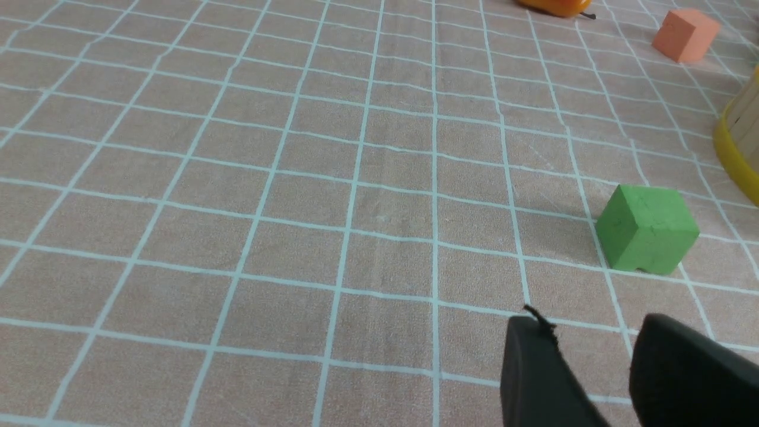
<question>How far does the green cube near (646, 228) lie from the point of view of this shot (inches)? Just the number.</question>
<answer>11.5</answer>
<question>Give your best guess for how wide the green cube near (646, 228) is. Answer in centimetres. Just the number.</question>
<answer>5.7</answer>
